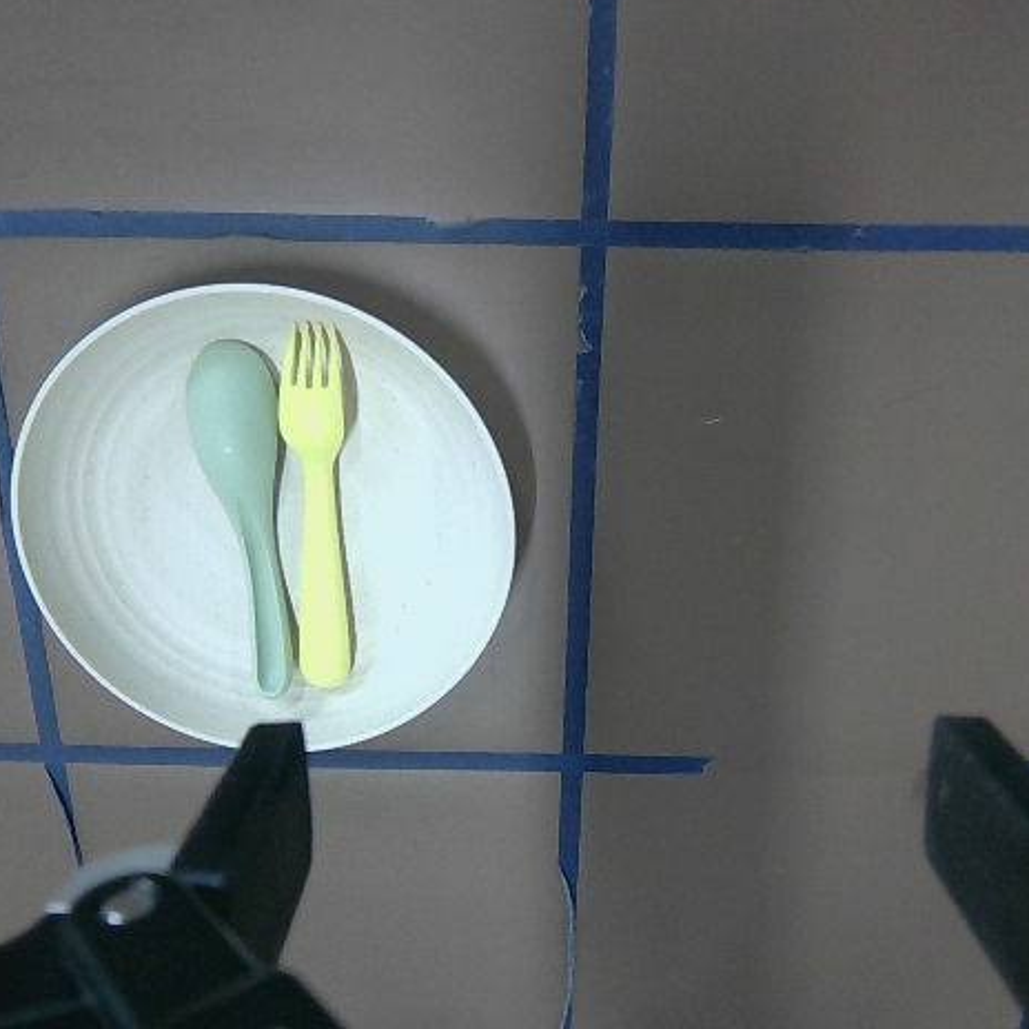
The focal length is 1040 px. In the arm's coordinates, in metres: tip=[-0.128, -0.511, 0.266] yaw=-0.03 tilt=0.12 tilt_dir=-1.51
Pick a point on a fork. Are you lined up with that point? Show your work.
Fork: at (313, 398)
Going straight down, the gripper lands at: (577, 374)
Error right in the image ≈ -0.102 m
Error up in the image ≈ -0.005 m
Image right, in the arm's axes = (cos(yaw), sin(yaw)) = (cos(-0.03), sin(-0.03)) = (1.000, -0.030)
Image up, in the arm's axes = (-sin(yaw), cos(yaw)) = (0.030, 1.000)
Move = error right * image right + error up * image up = -0.102 * (1.000, -0.030) + (-0.005) * (0.030, 1.000) = (-0.102, -0.002) m
New position = tip + move = (-0.128, -0.511) + (-0.102, -0.002) = (-0.230, -0.513) m
Length of the move = sqrt((-0.102)^2 + (-0.002)^2) = 0.102 m
Lined up (within 0.02 m)? 0.102 >= 0.02, so no
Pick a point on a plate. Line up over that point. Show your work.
Plate: at (127, 546)
Going straight down, the gripper lands at: (577, 374)
Error right in the image ≈ -0.191 m
Error up in the image ≈ -0.072 m
Image right, in the arm's axes = (cos(yaw), sin(yaw)) = (cos(-0.03), sin(-0.03)) = (1.000, -0.030)
Image up, in the arm's axes = (-sin(yaw), cos(yaw)) = (0.030, 1.000)
Move = error right * image right + error up * image up = -0.191 * (1.000, -0.030) + (-0.072) * (0.030, 1.000) = (-0.193, -0.066) m
New position = tip + move = (-0.128, -0.511) + (-0.193, -0.066) = (-0.321, -0.577) m
Length of the move = sqrt((-0.193)^2 + (-0.066)^2) = 0.204 m
Lined up already (within 0.02 m)? 0.204 >= 0.02, so no
